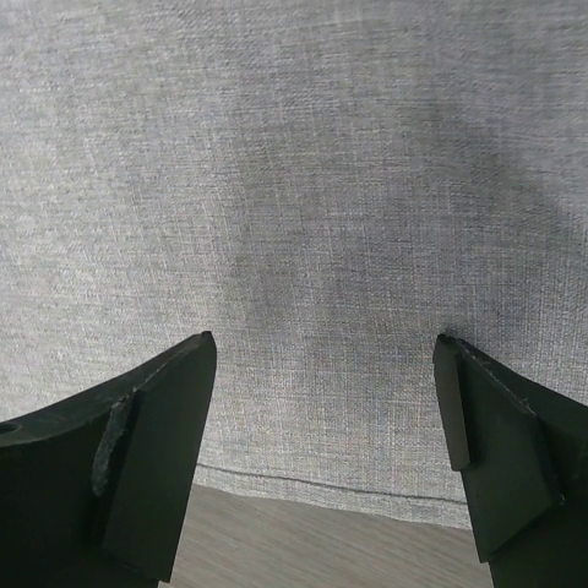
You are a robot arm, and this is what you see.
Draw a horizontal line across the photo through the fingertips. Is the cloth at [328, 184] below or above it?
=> In the photo, the cloth at [328, 184] is above the fingertips.
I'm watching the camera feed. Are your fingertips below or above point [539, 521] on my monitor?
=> In the image, the fingertips are above point [539, 521].
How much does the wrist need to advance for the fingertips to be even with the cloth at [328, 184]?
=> Still 3.3 cm.
